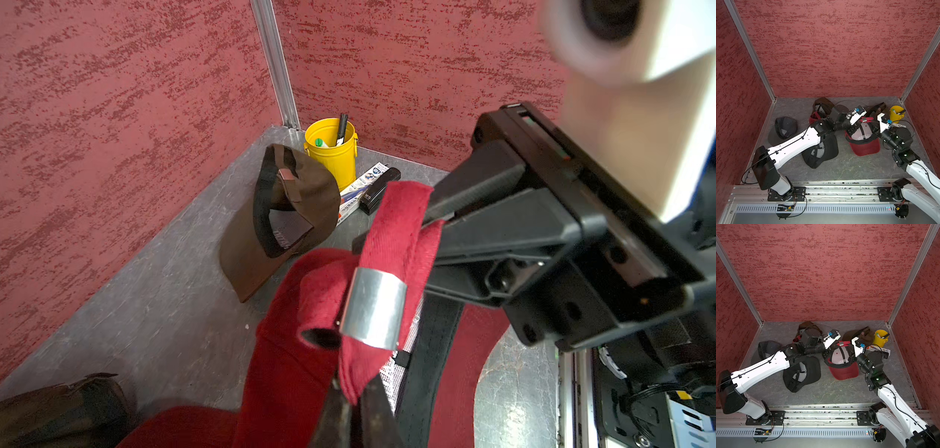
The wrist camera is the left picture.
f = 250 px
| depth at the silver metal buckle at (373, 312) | 3.0 in |
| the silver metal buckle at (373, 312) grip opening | 0.7 in |
